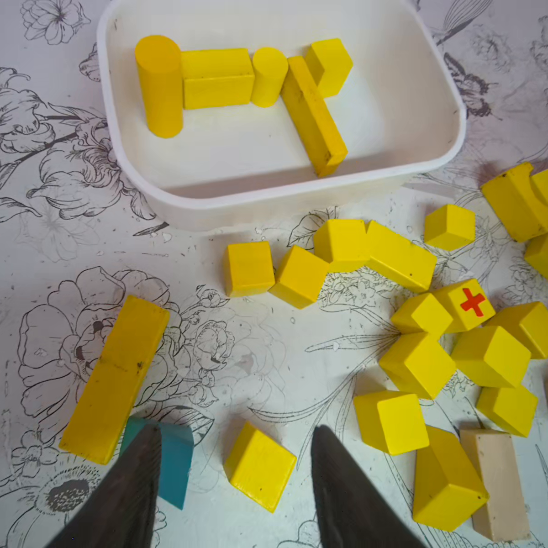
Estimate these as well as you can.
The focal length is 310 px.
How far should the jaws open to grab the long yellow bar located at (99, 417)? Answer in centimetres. 3.0
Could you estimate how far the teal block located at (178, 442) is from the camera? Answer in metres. 0.167
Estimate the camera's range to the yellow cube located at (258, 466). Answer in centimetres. 17.4
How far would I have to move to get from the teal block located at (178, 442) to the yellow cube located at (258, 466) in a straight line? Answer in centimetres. 4.7
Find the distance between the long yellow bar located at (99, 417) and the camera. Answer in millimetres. 182
